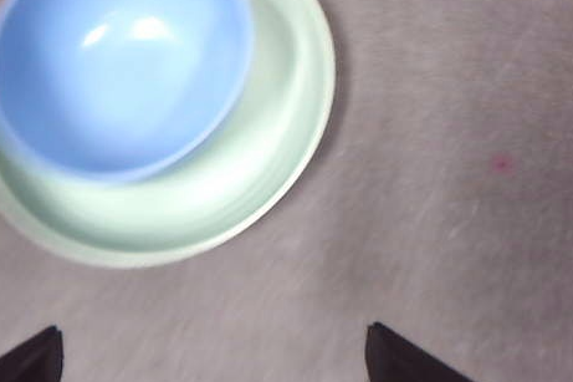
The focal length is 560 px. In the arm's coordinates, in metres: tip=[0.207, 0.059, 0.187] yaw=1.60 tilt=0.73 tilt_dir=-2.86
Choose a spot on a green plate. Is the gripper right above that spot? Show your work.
Green plate: pixel (169, 217)
Spot straight below the gripper: (286, 378)
Error right in the image ≈ -0.061 m
Error up in the image ≈ 0.084 m
Image right, in the arm's axes = (cos(yaw), sin(yaw)) = (cos(1.60), sin(1.60)) = (-0.029, 1.000)
Image up, in the arm's axes = (-sin(yaw), cos(yaw)) = (-1.000, -0.029)
Move = error right × image right + error up × image up = -0.061 × (-0.029, 1.000) + 0.084 × (-1.000, -0.029) = (-0.082, -0.063) m
New position = tip + move = (0.207, 0.059) + (-0.082, -0.063) = (0.125, -0.004) m
Length of the move = √((-0.082)² + (-0.063)²) = 0.103 m
Lined up (within 0.02 m)? 0.103 ≥ 0.02, so no
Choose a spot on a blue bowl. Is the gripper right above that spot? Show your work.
Blue bowl: pixel (117, 51)
Spot straight below the gripper: (286, 378)
Error right in the image ≈ -0.097 m
Error up in the image ≈ 0.193 m
Image right, in the arm's axes = (cos(yaw), sin(yaw)) = (cos(1.60), sin(1.60)) = (-0.029, 1.000)
Image up, in the arm's axes = (-sin(yaw), cos(yaw)) = (-1.000, -0.029)
Move = error right × image right + error up × image up = -0.097 × (-0.029, 1.000) + 0.193 × (-1.000, -0.029) = (-0.190, -0.103) m
New position = tip + move = (0.207, 0.059) + (-0.190, -0.103) = (0.017, -0.044) m
Length of the move = √((-0.190)² + (-0.103)²) = 0.216 m
Lined up (within 0.02 m)? 0.216 ≥ 0.02, so no
